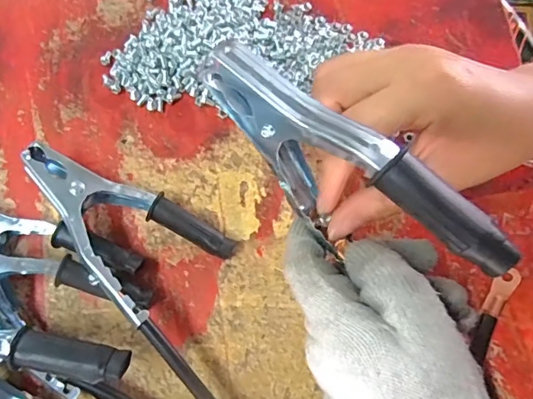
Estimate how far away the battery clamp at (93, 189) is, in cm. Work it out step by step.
Opposite edges: (22, 153), (147, 318)
Physical span ≈ 13.6 cm
Span in pixels = √((147 - 22)² + (318 - 153)²) = 207 px
Focal length ≈ 460 px
Distance = focal length · physical span / span in pixels = 460 · 13.6 / 207 = 30.2 cm
